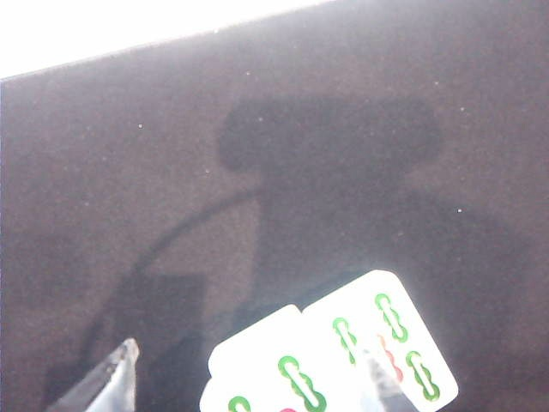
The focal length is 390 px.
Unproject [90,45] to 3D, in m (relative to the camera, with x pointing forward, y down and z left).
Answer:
(0.158, -0.065, 0.077)

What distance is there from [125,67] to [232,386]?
124mm

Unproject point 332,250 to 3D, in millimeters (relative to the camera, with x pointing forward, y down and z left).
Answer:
(149, 17, -19)

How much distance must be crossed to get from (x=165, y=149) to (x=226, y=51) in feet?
0.154

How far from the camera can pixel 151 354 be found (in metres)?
0.141

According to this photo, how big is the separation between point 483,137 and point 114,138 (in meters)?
0.146

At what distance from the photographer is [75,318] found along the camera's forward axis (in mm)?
141

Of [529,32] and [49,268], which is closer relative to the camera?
[49,268]

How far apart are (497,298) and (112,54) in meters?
0.178

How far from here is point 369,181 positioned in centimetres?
15.3

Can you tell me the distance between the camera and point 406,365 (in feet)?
0.410

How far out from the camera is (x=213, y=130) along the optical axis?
0.499 feet

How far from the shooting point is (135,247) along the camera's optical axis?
0.476 ft

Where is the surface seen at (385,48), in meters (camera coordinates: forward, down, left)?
(0.160, -0.065, -0.043)

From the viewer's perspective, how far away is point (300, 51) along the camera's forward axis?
15.8 centimetres

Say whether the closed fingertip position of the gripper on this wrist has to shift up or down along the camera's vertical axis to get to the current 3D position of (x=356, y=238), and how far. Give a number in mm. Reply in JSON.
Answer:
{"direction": "up", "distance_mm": 26}

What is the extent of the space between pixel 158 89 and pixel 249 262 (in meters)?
0.076

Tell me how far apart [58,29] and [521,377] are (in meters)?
0.226

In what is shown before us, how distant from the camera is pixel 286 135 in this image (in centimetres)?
15.3

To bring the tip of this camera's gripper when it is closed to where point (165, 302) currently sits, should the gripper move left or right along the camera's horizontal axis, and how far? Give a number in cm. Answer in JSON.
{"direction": "left", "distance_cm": 3.3}

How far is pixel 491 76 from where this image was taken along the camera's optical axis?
0.161m

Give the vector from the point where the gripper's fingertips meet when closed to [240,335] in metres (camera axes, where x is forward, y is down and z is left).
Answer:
(0.032, 0.004, 0.004)

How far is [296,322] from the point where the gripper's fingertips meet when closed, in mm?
34
